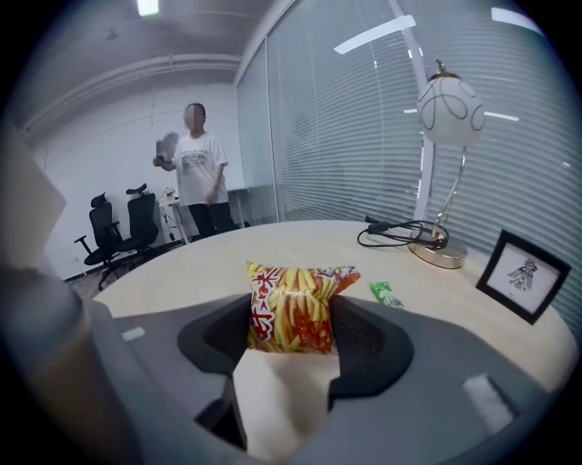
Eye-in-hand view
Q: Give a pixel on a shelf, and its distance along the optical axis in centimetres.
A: I don't see a shelf.
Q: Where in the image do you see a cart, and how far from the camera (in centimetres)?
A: This photo doesn't show any cart.
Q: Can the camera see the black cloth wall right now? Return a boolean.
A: False
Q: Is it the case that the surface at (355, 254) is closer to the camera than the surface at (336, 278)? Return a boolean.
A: False
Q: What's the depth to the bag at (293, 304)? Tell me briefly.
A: Roughly 7.8 centimetres.
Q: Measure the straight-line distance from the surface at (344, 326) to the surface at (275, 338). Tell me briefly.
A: ~4.4 centimetres
